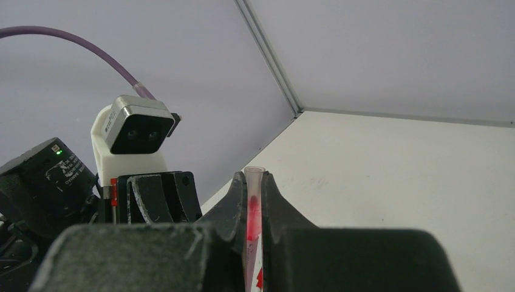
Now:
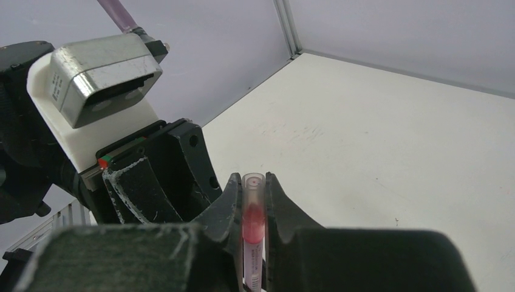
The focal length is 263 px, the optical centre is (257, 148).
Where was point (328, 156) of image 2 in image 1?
[335, 203]
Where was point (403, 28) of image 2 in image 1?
[385, 78]
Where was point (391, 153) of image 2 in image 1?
[393, 193]
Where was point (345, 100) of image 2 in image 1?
[345, 148]
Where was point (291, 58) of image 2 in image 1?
[295, 117]
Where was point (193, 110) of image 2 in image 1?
[210, 175]
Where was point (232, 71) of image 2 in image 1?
[242, 135]
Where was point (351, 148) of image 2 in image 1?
[355, 193]
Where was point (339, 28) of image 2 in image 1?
[331, 85]
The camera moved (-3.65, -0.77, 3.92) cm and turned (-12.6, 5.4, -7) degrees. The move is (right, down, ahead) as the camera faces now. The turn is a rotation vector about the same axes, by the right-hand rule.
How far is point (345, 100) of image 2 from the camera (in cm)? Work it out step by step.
In image 1: (345, 148)
Lens distortion: small
Corrected for the turn = (345, 148) rotated by (12.6, -5.4, 7) degrees = (323, 99)
Disparity in x = 323 − 345 = -22 px
Pixels from centre = 323 − 257 = 66 px
Depth = (focal length × move right − pixels from centre × move ahead) / disparity = (263 × (-3.65) − 66 × 3.92) / (-22) = (-959.95 − 258.72) / (-22) = -1218.67 / (-22) = 55.4 cm
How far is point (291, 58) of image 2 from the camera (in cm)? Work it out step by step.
In image 1: (295, 117)
Lens distortion: small
Corrected for the turn = (295, 117) rotated by (12.6, -5.4, 7) degrees = (278, 60)
Disparity in x = 278 − 291 = -13 px
Pixels from centre = 278 − 257 = 21 px
Depth = (focal length × move right − pixels from centre × move ahead) / disparity = (263 × (-3.65) − 21 × 3.92) / (-13) = (-959.95 − 82.32) / (-13) = -1042.27 / (-13) = 80.2 cm
